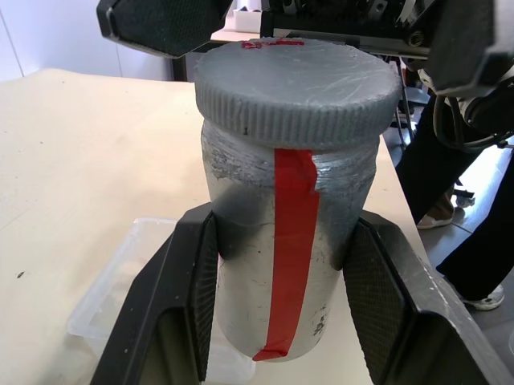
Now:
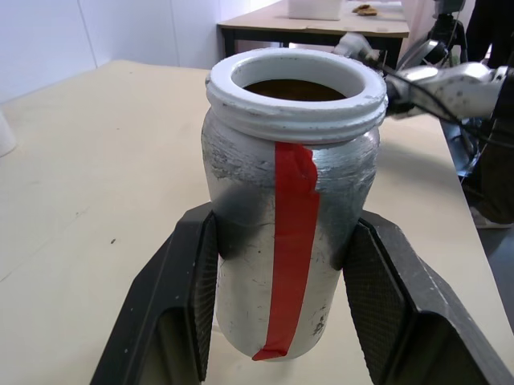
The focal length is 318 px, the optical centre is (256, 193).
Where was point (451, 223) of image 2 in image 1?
hidden
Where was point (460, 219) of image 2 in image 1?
[404, 223]
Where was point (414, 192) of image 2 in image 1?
hidden
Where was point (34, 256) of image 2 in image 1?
out of view
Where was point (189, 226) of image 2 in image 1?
on the gripper
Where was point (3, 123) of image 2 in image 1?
out of view
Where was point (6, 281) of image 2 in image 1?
out of view
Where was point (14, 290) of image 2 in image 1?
out of view
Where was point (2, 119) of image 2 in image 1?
out of view
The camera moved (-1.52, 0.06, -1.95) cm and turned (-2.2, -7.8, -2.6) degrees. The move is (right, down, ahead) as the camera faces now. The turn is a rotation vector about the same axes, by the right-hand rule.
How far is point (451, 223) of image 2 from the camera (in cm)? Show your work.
In image 1: hidden, so can't triangulate
Depth: about 31.6 cm
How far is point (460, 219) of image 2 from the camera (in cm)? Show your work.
In image 1: (404, 223)
Lens distortion: small
Corrected for the turn = (404, 223) rotated by (2.2, 7.8, 2.6) degrees = (459, 221)
Shift in y = 221 - 219 = 2 px, too small to triangulate
Depth: about 32.1 cm
